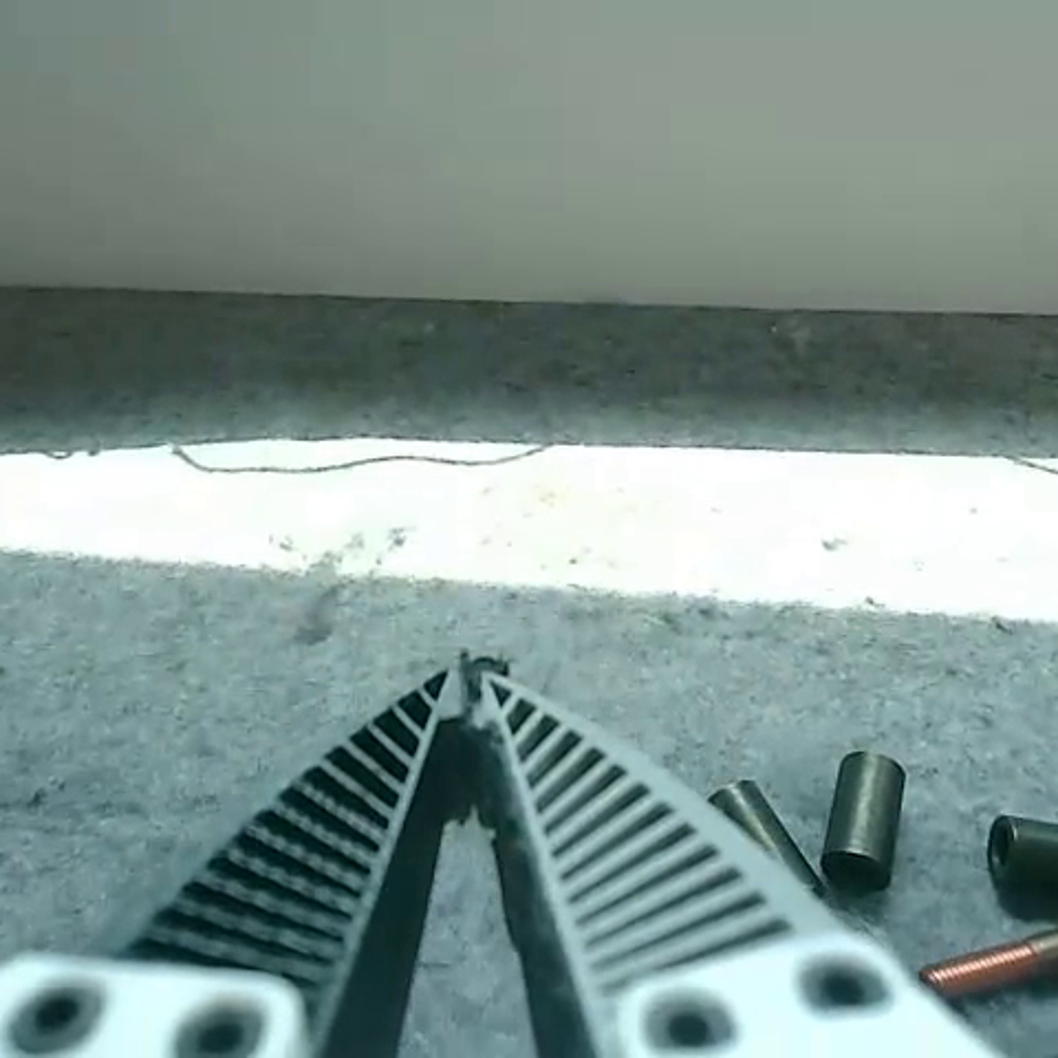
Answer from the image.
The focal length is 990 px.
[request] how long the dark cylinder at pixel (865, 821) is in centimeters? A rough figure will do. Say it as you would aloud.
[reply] Four centimetres
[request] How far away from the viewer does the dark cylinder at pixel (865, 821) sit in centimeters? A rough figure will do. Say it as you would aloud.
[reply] Twenty-six centimetres
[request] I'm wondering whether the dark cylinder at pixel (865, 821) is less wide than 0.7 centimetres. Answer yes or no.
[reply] No
